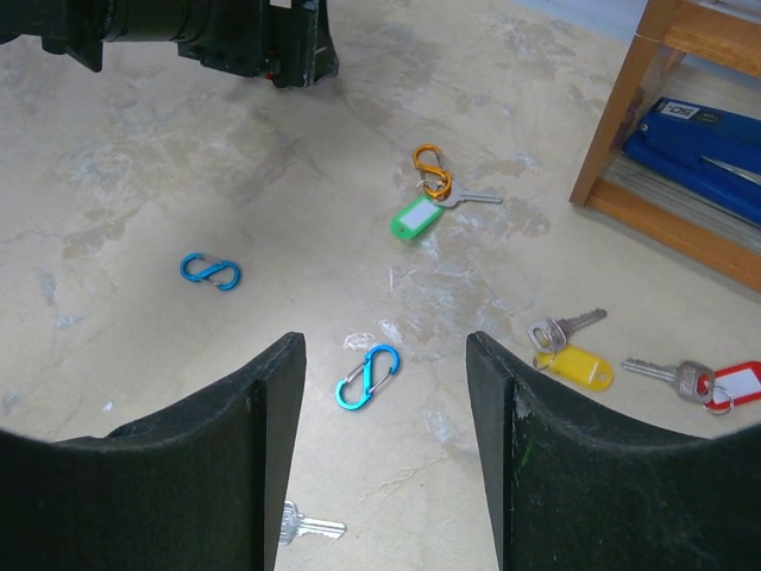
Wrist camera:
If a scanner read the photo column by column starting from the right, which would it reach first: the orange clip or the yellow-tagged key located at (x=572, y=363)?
the yellow-tagged key
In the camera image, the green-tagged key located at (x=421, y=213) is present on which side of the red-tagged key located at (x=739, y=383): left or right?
left
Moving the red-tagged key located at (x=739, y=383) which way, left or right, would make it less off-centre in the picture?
left
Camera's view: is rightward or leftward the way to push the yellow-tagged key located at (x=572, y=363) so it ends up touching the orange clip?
leftward
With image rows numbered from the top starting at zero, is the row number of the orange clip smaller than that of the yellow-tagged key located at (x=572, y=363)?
yes
